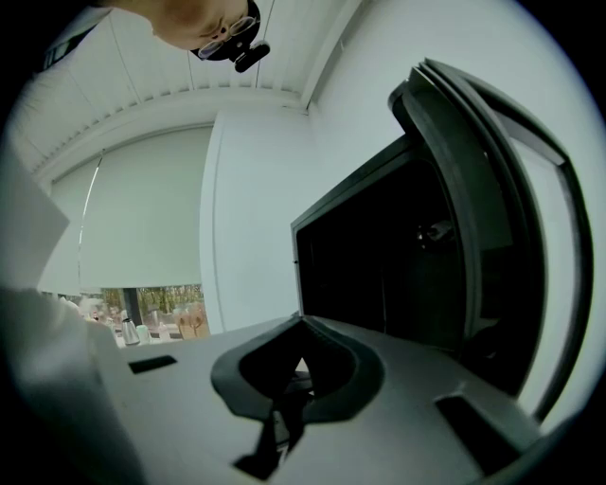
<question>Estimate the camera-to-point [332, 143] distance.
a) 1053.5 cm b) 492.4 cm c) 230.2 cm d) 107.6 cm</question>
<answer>d</answer>
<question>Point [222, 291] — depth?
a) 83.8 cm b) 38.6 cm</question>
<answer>a</answer>
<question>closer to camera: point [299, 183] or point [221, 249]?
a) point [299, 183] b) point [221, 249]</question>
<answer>b</answer>
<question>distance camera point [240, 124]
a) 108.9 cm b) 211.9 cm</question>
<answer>a</answer>
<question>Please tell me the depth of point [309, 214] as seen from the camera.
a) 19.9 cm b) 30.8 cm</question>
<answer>b</answer>
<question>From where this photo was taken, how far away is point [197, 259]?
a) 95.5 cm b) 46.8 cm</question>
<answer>a</answer>
